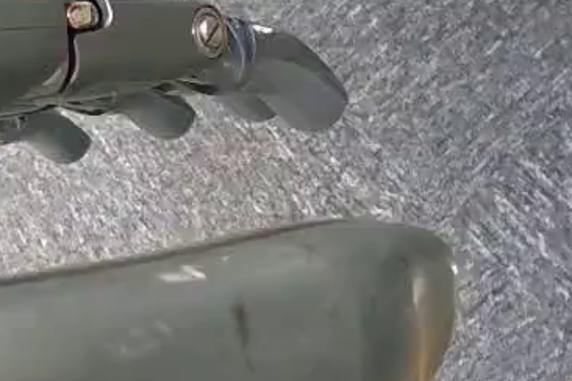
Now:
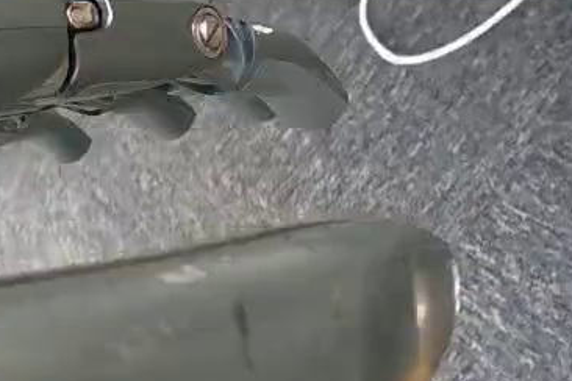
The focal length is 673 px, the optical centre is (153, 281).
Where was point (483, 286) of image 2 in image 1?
[534, 208]
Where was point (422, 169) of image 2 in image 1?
[495, 72]
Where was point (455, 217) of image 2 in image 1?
[520, 130]
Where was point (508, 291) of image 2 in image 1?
[560, 217]
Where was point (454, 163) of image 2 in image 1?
[532, 69]
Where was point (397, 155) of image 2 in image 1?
[471, 52]
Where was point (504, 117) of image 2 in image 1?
out of view
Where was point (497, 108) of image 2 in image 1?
out of view
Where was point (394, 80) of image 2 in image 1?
out of view
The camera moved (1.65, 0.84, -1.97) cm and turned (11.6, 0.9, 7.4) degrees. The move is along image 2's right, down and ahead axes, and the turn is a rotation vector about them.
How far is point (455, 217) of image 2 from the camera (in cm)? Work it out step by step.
Same point in image 1: (520, 130)
Lens distortion: small
Without the rotation = (520, 130) rotated by (-11.6, -0.9, -7.4) degrees = (483, 226)
Shift in x = 483 - 455 = 28 px
Pixels from centre = 483 - 153 = 330 px
Depth = (focal length * move right - pixels from centre * move ahead) / shift = (673 * 1.65 - 330 * (-1.97)) / 28 = (1110.45 - (-650.1)) / 28 = 1760.55 / 28 = 62.9 cm
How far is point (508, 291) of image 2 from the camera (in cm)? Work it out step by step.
Same point in image 1: (560, 217)
Lens distortion: small
Without the rotation = (560, 217) rotated by (-11.6, -0.9, -7.4) degrees = (540, 303)
Shift in x = 540 - 508 = 32 px
Pixels from centre = 540 - 153 = 387 px
Depth = (focal length * move right - pixels from centre * move ahead) / shift = (673 * 1.65 - 387 * (-1.97)) / 32 = (1110.45 - (-762.39)) / 32 = 1872.84 / 32 = 58.5 cm
